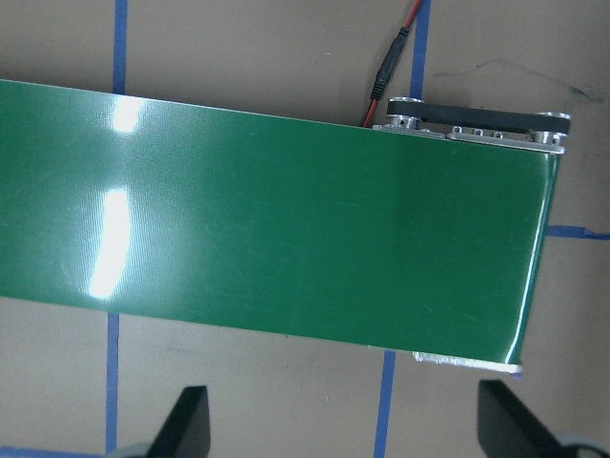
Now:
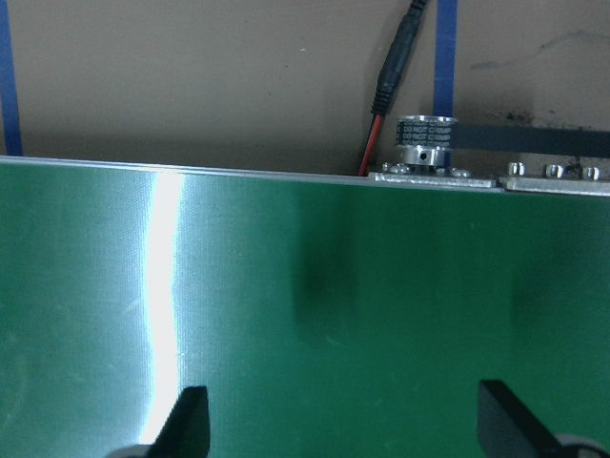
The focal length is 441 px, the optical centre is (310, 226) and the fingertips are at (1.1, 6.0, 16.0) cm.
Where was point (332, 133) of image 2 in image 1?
[343, 108]
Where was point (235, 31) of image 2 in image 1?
[284, 36]
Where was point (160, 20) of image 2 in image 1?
[233, 24]
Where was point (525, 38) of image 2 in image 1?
[467, 60]
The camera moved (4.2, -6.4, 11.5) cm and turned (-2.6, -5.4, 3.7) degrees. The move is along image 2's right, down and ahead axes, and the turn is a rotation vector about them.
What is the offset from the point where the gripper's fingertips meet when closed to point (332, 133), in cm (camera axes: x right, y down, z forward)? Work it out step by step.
In image 1: (343, 108)
Lens distortion: small
With the camera's turn undone = (343, 108) rotated by (2.6, 5.4, -3.7) degrees = (377, 82)
Parallax in y = 82 - 133 = -51 px
Pixels from centre = 82 - 226 = -144 px
Depth = (focal length * move down - pixels from centre * move ahead) / parallax = (441 * (-6.4) - (-144) * 11.5) / (-51) = (-2822.4 - (-1656)) / (-51) = -1166.4 / (-51) = 22.9 cm
Right of the camera = (x - centre x) * depth / focal length = (332 - 310) * 22.9 / 441 = 1.1 cm
Down from the camera = (y - centre y) * depth / focal length = (133 - 226) * 22.9 / 441 = -4.8 cm
Offset = (right, down, depth) - fingertips = (1.1, -4.8, 22.9) - (1.1, 6.0, 16.0) = (0.0, -10.8, 6.9) cm
Would closing now pinch that exact spot? no
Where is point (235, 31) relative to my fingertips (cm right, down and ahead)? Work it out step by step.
In image 1: (284, 36)
Lens distortion: small
With the camera's turn undone = (284, 36) rotated by (2.6, 5.4, -3.7) degrees = (312, 13)
Parallax in x = 312 - 235 = 77 px
Pixels from centre = 312 - 310 = 2 px
Depth = (focal length * move right - pixels from centre * move ahead) / parallax = (441 * 4.2 - 2 * 11.5) / 77 = (1852.2 - 23) / 77 = 1829.2 / 77 = 23.8 cm
Right of the camera = (x - centre x) * depth / focal length = (235 - 310) * 23.8 / 441 = -4.0 cm
Down from the camera = (y - centre y) * depth / focal length = (31 - 226) * 23.8 / 441 = -10.5 cm
Offset = (right, down, depth) - fingertips = (-4.0, -10.5, 23.8) - (1.1, 6.0, 16.0) = (-5.1, -16.5, 7.8) cm
Would closing now pinch that exact spot? no
